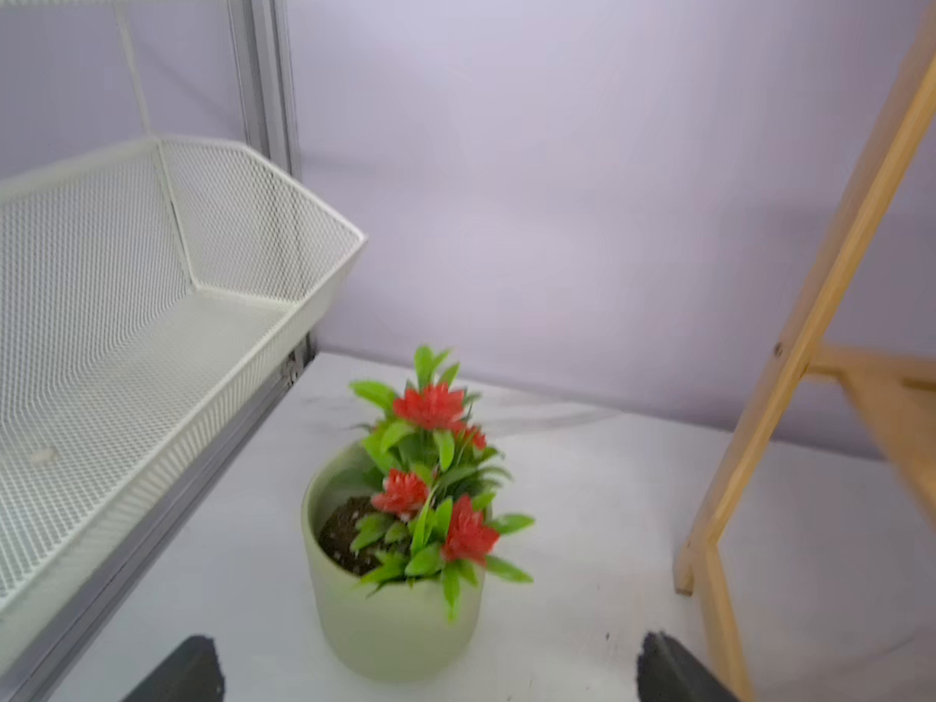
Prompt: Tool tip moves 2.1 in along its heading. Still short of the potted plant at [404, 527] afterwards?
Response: Yes

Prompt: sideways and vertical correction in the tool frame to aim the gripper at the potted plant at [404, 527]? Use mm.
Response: 15 mm to the left / 80 mm down

